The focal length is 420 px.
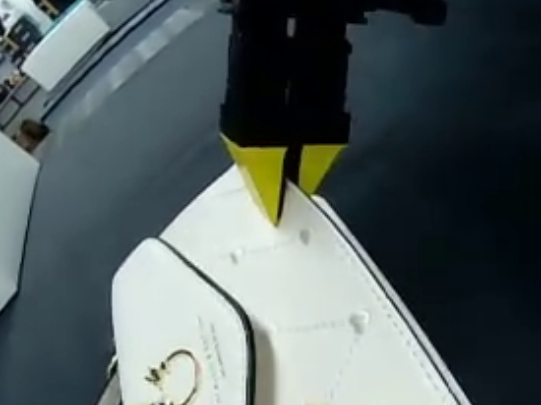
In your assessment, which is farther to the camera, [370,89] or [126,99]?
[126,99]

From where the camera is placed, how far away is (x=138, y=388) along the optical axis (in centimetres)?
16.5

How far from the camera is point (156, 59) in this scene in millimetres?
681

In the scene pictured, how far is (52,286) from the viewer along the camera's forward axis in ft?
1.322

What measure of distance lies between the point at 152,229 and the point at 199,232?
153 mm

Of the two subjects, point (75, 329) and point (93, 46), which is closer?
point (75, 329)

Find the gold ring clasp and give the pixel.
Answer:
[178, 374]

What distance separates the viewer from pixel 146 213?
373mm

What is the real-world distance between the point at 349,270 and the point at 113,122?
0.542 m

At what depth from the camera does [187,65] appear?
557 mm

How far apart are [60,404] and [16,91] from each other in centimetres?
567.5

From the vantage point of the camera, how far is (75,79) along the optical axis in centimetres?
112.7

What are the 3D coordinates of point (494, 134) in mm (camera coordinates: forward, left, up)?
(217, -131, 43)

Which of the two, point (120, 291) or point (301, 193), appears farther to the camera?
point (120, 291)

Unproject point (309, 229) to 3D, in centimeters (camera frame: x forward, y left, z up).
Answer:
(17.3, -1.6, -1.1)

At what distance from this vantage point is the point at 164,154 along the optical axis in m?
0.425

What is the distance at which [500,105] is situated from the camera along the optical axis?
0.741ft

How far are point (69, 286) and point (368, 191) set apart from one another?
306 millimetres
